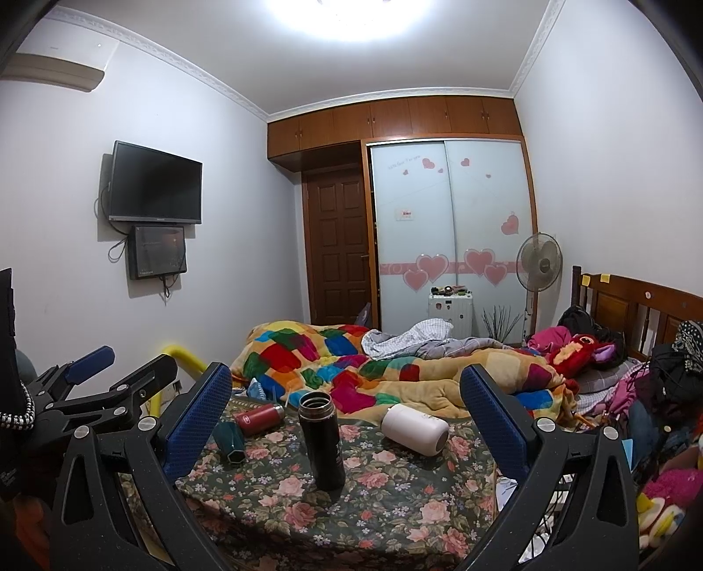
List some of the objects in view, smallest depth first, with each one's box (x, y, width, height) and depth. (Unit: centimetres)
black bottle: [298, 391, 47, 100]; 38.5 cm
white cylindrical container: [381, 404, 68, 53]; 46.0 cm
red bottle: [234, 404, 51, 32]; 60.3 cm
colorful patchwork blanket: [515, 381, 64, 47]; 61.4 cm
colorful patchwork blanket: [231, 321, 332, 102]; 109.7 cm
black television: [107, 141, 95, 83]; 114.3 cm
electric fan: [516, 233, 46, 60]; 154.5 cm
wooden door: [482, 98, 40, 37]; 185.9 cm
wooden door: [445, 96, 44, 38]; 195.8 cm
white suitcase: [428, 293, 46, 46]; 196.1 cm
wooden door: [408, 96, 43, 38]; 205.9 cm
wooden door: [370, 98, 42, 39]; 216.7 cm
white sliding wardrobe: [371, 139, 162, 204]; 218.6 cm
wooden door: [333, 103, 40, 40]; 227.2 cm
wooden door: [299, 109, 35, 41]; 238.2 cm
wooden door: [268, 117, 32, 40]; 249.2 cm
wooden door: [304, 169, 67, 156]; 308.8 cm

